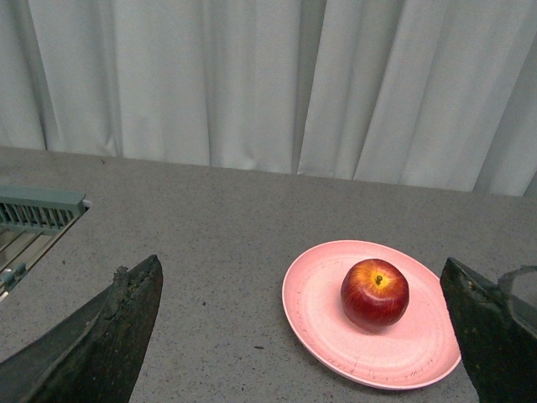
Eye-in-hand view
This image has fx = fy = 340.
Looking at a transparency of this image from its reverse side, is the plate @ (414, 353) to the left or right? Left.
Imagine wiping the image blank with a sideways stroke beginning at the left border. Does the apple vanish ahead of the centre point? No.
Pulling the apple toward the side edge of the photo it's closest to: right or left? Right.
